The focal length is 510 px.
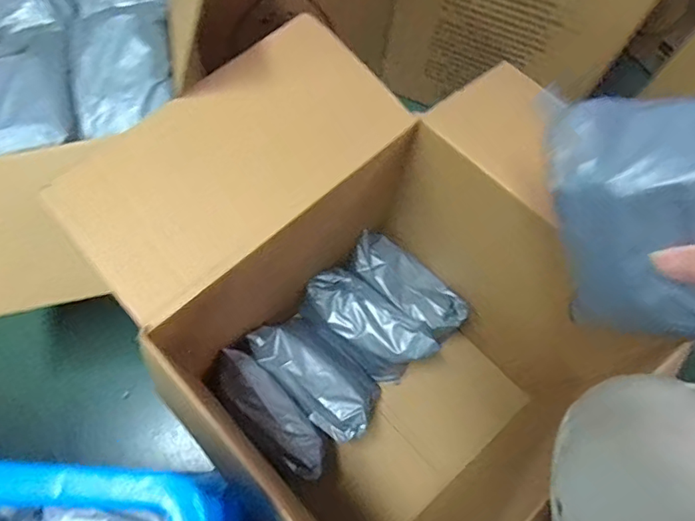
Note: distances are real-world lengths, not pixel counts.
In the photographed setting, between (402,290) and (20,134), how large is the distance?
0.52 m

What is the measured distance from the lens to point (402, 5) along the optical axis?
32.63 inches

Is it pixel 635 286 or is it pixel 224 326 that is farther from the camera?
pixel 224 326

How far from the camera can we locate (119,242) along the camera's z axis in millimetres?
462

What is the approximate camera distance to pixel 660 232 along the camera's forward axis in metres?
0.34

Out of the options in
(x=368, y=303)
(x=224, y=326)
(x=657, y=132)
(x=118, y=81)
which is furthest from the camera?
(x=368, y=303)

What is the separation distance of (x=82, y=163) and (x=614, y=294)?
47.2 centimetres

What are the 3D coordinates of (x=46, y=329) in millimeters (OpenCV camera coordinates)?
(-491, 113, 798)

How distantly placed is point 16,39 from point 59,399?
1.805ft

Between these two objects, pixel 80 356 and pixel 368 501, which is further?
pixel 80 356

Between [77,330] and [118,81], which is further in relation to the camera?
[77,330]

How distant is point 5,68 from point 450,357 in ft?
2.34

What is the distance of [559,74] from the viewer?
846 mm

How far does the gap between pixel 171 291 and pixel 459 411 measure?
521 mm

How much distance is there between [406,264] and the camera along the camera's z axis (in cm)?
77.0

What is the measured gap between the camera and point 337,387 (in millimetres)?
686

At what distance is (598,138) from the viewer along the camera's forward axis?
1.148 ft

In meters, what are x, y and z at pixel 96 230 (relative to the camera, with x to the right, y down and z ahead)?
(-0.234, -0.027, 0.458)

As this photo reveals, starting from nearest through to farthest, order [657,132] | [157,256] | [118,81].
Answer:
[657,132], [157,256], [118,81]

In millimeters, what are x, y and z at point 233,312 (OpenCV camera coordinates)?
(-153, 70, 674)

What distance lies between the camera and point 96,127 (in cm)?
52.3

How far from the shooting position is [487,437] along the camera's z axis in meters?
0.80

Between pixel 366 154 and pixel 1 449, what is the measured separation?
0.75 metres
